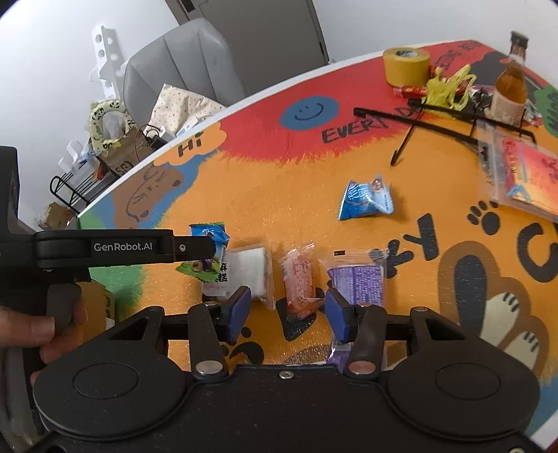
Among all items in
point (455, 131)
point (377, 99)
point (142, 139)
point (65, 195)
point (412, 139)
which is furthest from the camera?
point (65, 195)

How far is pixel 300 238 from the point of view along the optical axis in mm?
272

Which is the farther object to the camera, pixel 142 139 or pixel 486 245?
pixel 142 139

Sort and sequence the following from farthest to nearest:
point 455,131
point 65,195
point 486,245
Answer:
1. point 65,195
2. point 455,131
3. point 486,245

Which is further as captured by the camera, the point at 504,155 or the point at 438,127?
the point at 438,127

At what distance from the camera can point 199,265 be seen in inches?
9.08

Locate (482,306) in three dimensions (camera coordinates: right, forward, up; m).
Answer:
(0.176, 0.177, -0.068)

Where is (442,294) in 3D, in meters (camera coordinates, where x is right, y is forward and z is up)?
(0.139, 0.197, -0.056)

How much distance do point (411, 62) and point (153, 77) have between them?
3.054ft

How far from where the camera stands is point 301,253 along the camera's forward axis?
0.816 ft

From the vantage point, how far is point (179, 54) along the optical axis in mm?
766

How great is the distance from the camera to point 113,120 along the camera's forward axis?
1306 millimetres

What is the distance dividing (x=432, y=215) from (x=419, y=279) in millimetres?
71

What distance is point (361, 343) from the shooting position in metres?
0.069

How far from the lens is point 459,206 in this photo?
22.9cm

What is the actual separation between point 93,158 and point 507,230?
2.459 m

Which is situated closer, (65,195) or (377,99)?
(377,99)

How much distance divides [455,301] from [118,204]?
1.813 ft

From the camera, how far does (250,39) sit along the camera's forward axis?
145.4cm

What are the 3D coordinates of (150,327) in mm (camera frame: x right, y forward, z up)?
(-46, 74, -32)

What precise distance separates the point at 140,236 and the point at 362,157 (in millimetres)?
262

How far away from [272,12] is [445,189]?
182.3 centimetres

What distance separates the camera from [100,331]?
0.248 m
